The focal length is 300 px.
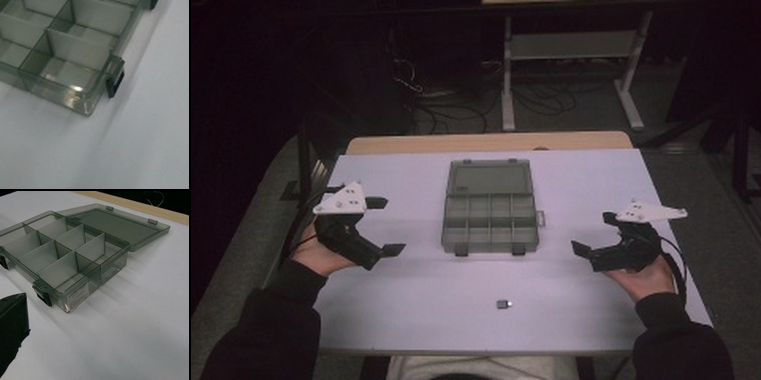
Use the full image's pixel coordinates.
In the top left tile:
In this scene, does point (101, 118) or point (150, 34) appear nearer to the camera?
point (101, 118)

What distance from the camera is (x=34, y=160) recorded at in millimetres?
252

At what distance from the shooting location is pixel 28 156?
0.254 metres

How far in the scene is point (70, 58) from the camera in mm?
289

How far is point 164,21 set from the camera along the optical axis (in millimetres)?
323

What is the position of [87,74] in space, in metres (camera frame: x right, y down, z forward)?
(-0.007, -0.019, 0.289)

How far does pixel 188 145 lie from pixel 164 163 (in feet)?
0.084

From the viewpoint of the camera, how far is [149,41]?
310 millimetres

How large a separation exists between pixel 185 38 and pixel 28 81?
0.540 ft

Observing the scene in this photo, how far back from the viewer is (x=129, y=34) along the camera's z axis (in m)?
0.300

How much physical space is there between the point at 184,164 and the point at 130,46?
0.401ft

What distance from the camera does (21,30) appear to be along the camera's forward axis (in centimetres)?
28.5

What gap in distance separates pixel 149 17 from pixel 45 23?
0.112 meters

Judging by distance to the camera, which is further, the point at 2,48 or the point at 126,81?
the point at 2,48

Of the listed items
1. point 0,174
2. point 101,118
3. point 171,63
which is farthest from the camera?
point 171,63

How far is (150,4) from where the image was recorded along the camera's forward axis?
0.320 meters

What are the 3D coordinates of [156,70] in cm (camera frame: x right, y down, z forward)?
(5.7, -2.3, 29.2)
